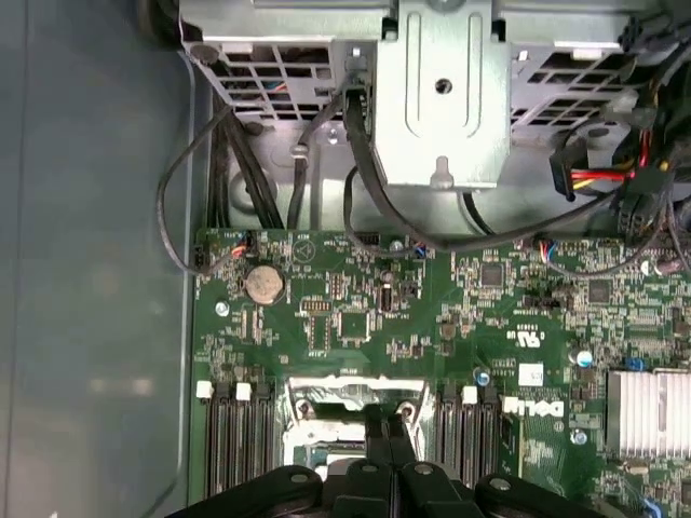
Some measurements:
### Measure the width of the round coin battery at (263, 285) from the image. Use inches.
0.8 in

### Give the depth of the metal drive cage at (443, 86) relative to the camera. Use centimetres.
15.8 cm

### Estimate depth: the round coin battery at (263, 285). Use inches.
9.1 in

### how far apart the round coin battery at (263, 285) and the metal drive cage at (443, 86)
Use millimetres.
133 mm

